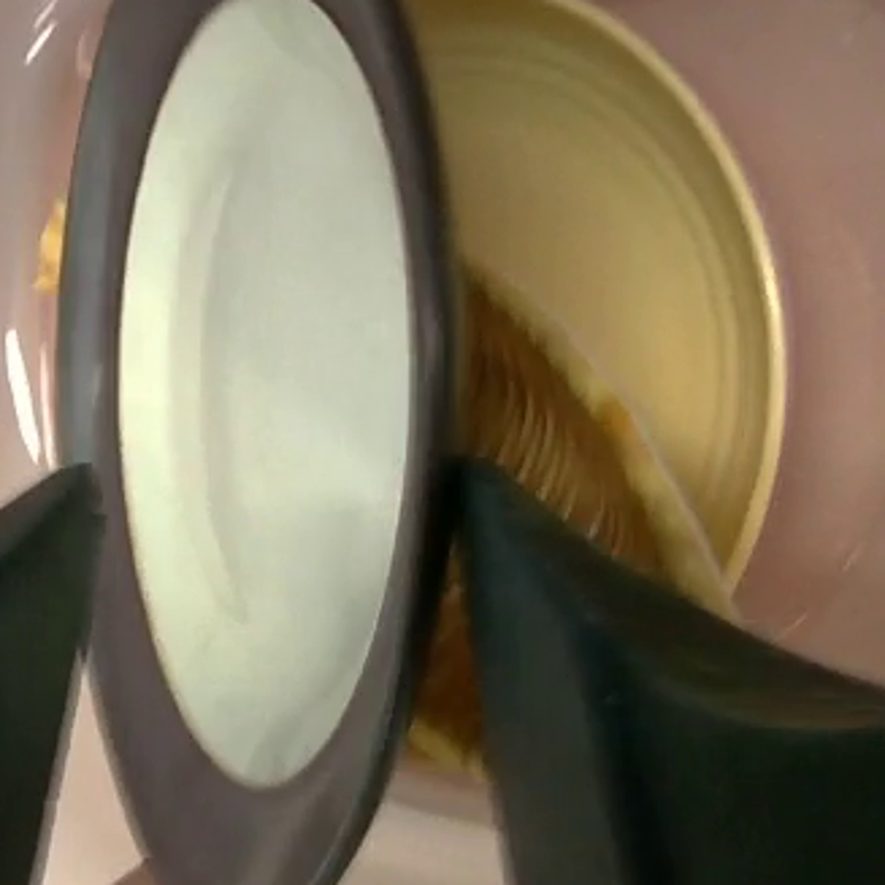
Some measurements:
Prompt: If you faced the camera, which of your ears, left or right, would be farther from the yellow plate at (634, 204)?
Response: Right

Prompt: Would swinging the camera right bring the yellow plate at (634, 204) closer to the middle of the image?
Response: Yes

